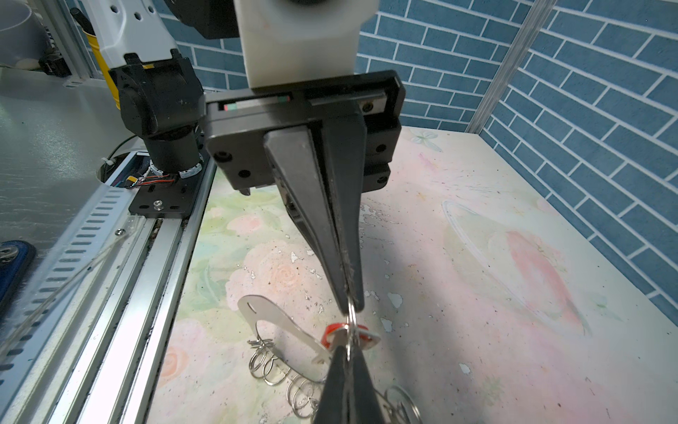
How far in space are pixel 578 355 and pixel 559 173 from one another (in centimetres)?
42.2

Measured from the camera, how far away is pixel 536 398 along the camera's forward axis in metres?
0.263

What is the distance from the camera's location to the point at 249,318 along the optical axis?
0.256m

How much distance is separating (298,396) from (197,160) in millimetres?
338

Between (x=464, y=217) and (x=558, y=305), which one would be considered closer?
(x=558, y=305)

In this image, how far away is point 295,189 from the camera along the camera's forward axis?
4.18 inches

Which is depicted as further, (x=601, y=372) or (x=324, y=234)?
(x=601, y=372)

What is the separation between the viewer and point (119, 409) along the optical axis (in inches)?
7.72

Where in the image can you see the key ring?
(272, 312)

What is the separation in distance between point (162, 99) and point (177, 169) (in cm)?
10.4

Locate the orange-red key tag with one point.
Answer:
[368, 336]

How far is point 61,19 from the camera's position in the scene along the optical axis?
456mm

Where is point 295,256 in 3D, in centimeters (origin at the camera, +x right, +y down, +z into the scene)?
(-6.4, 4.7, 32.6)

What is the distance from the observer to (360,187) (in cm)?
10.8

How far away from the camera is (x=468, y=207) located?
480 mm

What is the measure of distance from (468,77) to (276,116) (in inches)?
30.26

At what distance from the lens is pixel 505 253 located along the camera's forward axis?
0.411 metres

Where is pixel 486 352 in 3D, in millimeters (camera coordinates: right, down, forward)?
(173, 148, 287)

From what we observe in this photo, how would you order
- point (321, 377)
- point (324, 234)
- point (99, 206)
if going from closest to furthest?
point (324, 234) → point (321, 377) → point (99, 206)
